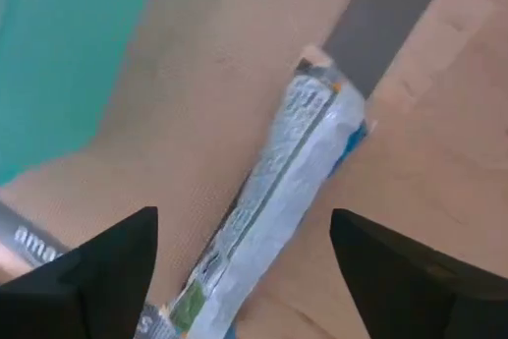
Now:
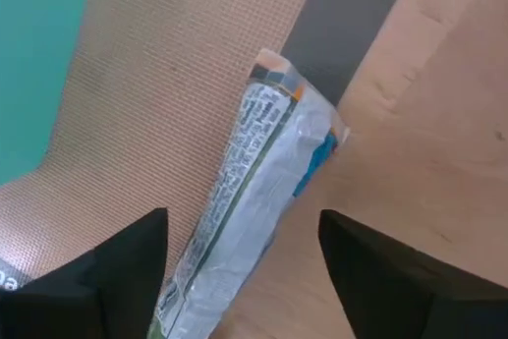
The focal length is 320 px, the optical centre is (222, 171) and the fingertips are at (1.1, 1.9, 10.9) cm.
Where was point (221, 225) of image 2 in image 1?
[267, 196]
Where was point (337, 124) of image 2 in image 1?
[367, 115]
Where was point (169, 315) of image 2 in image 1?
[211, 277]
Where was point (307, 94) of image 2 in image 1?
[345, 88]
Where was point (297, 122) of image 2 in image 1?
[336, 110]
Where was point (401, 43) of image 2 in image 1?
[427, 48]
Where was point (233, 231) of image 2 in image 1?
[277, 201]
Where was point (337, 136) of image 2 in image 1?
[367, 125]
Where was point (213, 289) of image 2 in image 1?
[255, 253]
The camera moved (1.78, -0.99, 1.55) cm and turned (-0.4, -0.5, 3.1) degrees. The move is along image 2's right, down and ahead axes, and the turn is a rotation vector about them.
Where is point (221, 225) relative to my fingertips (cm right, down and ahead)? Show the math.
In image 1: (267, 196)
Lens distortion: small
Corrected for the turn = (267, 196) rotated by (0.4, 0.5, -3.1) degrees = (271, 191)
Parallax in x = 271 − 221 = 50 px
Pixels from centre = 271 − 222 = 49 px
Depth = (focal length × move right − pixels from centre × move ahead) / parallax = (320 × 1.78 − 49 × 1.55) / 50 = (569.6 − 75.95) / 50 = 493.65 / 50 = 9.9 cm
Right of the camera = (x − centre x) × depth / focal length = (221 − 222) × 9.9 / 320 = 0.0 cm
Down from the camera = (y − centre y) × depth / focal length = (225 − 171) × 9.9 / 320 = 1.7 cm
From the fingertips = (right, down, depth) − fingertips = (0.0, 1.7, 9.9) − (1.1, 1.9, 10.9) = (-1.1, -0.2, -1.0) cm
Between the fingers? yes
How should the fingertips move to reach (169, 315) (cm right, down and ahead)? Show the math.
In image 1: (211, 277)
Lens distortion: small
Corrected for the turn = (211, 277) rotated by (0.4, 0.5, -3.1) degrees = (219, 275)
Parallax in x = 219 − 169 = 50 px
Pixels from centre = 219 − 222 = -3 px
Depth = (focal length × move right − pixels from centre × move ahead) / parallax = (320 × 1.78 − (-3) × 1.55) / 50 = (569.6 − (-4.65)) / 50 = 574.25 / 50 = 11.5 cm
Right of the camera = (x − centre x) × depth / focal length = (169 − 222) × 11.5 / 320 = -1.9 cm
Down from the camera = (y − centre y) × depth / focal length = (315 − 171) × 11.5 / 320 = 5.2 cm
From the fingertips = (right, down, depth) − fingertips = (-1.9, 5.2, 11.5) − (1.1, 1.9, 10.9) = (-3.0, 3.3, 0.6) cm
Between the fingers? no
